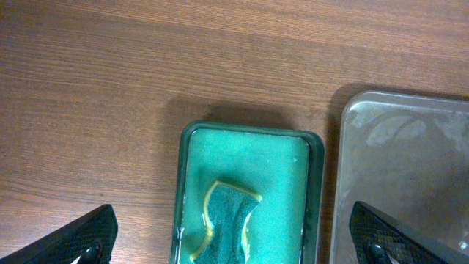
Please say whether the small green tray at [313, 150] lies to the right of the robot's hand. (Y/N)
Y
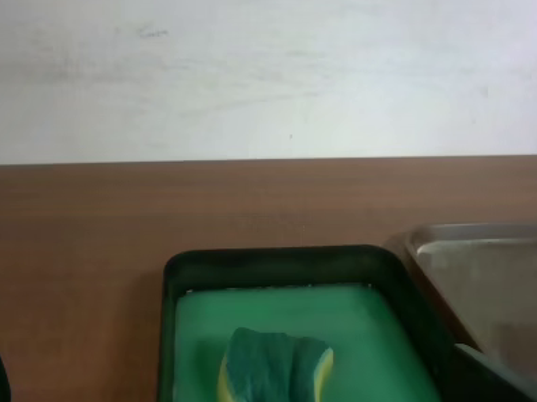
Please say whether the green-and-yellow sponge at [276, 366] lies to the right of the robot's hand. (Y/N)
Y
